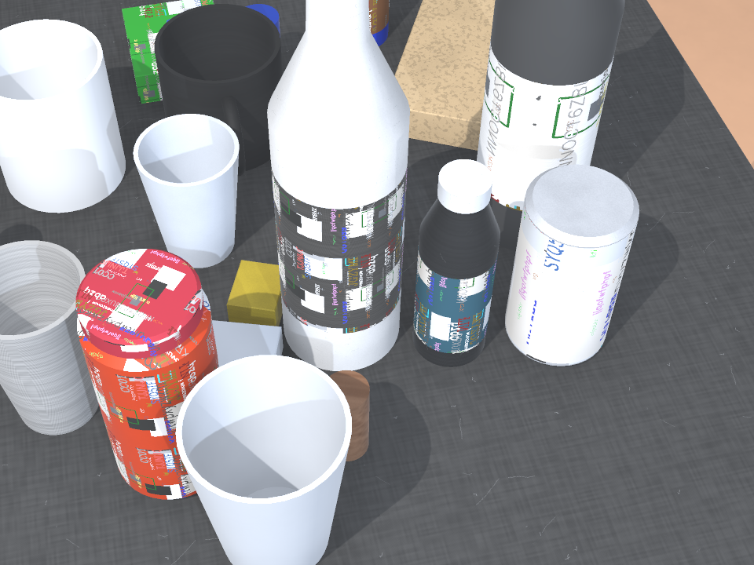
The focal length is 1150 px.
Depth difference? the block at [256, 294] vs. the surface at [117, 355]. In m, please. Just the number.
0.177
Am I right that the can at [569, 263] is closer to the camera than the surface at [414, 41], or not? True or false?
True.
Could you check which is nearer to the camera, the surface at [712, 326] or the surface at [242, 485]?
surface at [242, 485]
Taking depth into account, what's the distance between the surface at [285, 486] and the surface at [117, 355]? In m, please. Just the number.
0.156
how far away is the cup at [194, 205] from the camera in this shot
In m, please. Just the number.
0.727
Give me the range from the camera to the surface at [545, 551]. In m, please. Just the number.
0.653
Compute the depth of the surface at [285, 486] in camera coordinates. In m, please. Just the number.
0.672
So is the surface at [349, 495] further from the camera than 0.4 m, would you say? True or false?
True.
